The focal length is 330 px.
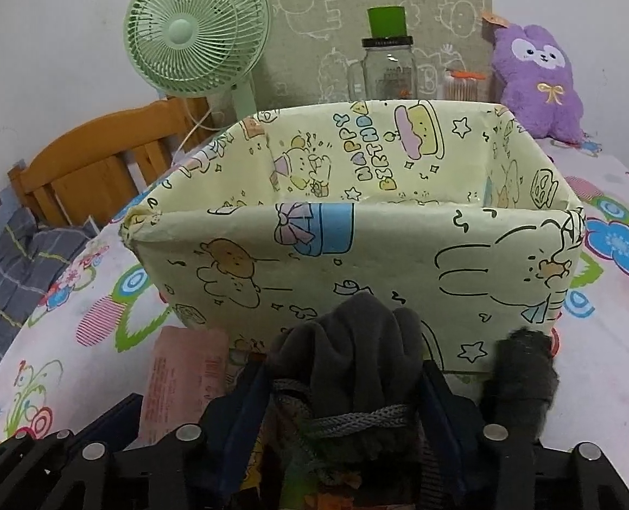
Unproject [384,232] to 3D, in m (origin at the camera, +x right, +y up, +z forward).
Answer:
(0.022, 0.007, 0.105)

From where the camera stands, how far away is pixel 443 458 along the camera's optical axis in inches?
2.74

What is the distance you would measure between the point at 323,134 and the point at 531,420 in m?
0.223

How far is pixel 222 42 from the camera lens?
35.5 centimetres

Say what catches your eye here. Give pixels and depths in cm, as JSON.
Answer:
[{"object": "tall pale-yellow cartoon-printed fabric box", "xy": [355, 248], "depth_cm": 11.3}, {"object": "grey drawstring pouch", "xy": [352, 346], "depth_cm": 10.0}]

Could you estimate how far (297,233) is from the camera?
0.115m

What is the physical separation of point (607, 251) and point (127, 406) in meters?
0.337

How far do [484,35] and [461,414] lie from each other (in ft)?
1.995

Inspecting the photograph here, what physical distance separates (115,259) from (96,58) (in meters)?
0.645

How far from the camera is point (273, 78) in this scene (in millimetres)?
581

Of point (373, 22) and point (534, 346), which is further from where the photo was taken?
point (373, 22)

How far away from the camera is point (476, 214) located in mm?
94

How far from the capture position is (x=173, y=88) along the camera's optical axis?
1.346ft

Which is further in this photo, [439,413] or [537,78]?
[537,78]

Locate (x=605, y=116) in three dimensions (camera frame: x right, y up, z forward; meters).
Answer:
(0.554, 0.292, 0.423)

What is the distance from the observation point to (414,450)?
0.108 metres

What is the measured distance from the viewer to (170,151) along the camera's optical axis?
720 millimetres
